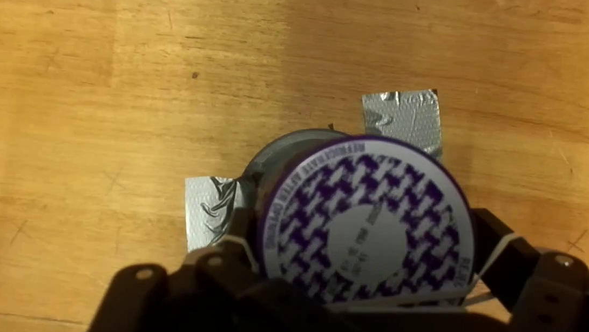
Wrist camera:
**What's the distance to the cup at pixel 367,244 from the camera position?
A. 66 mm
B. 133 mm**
B. 133 mm

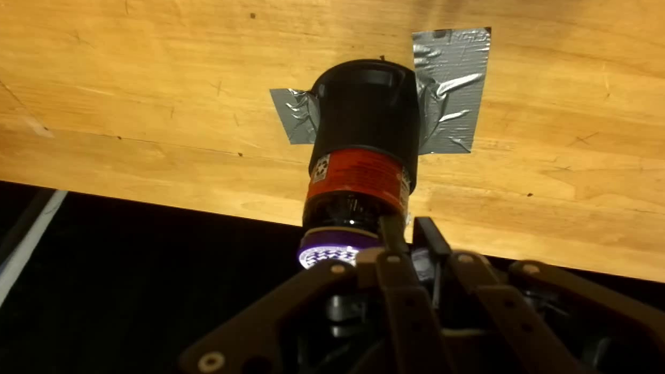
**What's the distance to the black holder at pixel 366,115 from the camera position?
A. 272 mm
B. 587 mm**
A. 272 mm

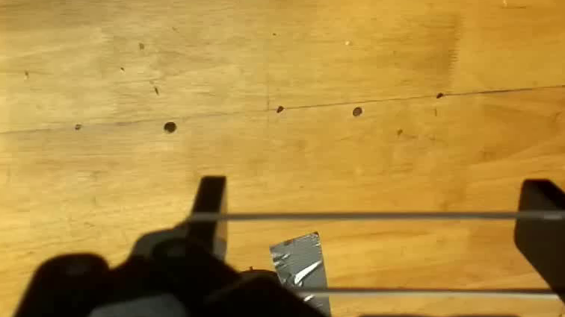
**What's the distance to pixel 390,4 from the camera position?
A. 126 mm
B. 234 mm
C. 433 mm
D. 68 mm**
C. 433 mm

